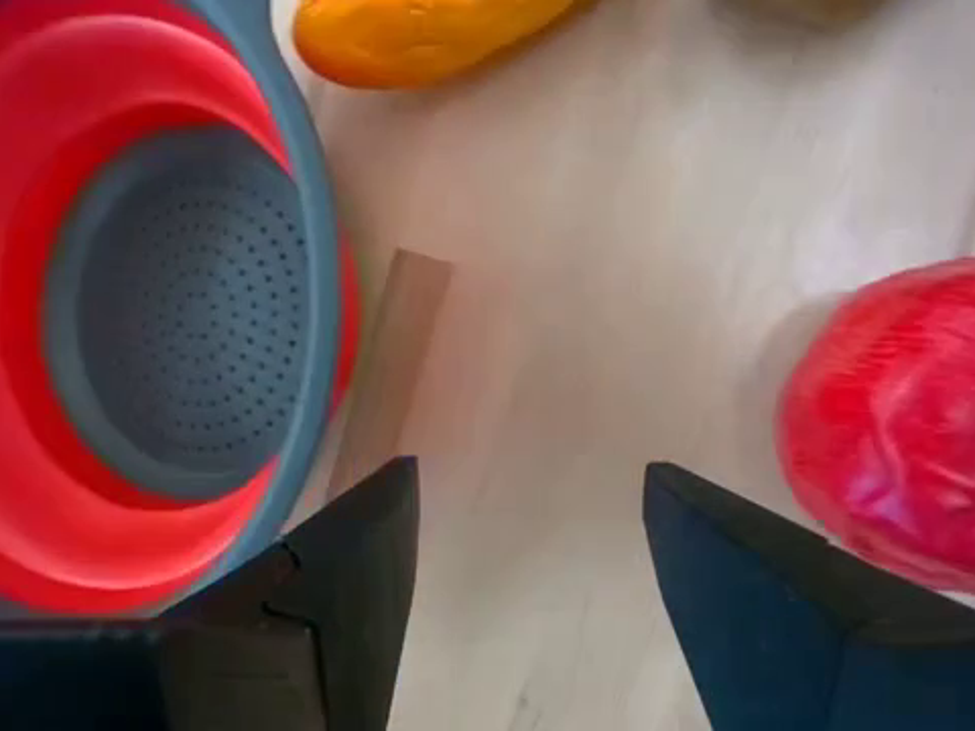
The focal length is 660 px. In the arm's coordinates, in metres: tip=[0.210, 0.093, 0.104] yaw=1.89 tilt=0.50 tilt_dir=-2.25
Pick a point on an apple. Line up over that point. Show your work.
Apple: at (971, 455)
Spot straight below the gripper: (601, 452)
Offset right in the image ≈ 0.077 m
Offset up in the image ≈ 0.004 m
Image right, in the arm's axes = (cos(yaw), sin(yaw)) = (cos(1.89), sin(1.89)) = (-0.314, 0.949)
Image up, in the arm's axes = (-sin(yaw), cos(yaw)) = (-0.949, -0.314)
Move = offset right × image right + offset up × image up = 0.077 × (-0.314, 0.949) + 0.004 × (-0.949, -0.314) = (-0.028, 0.072) m
New position = tip + move = (0.210, 0.093) + (-0.028, 0.072) = (0.182, 0.165) m
Distance to move = √((-0.028)² + 0.072²) = 0.077 m
Lined up before moving (within 0.02 m)? 0.077 ≥ 0.02, so no
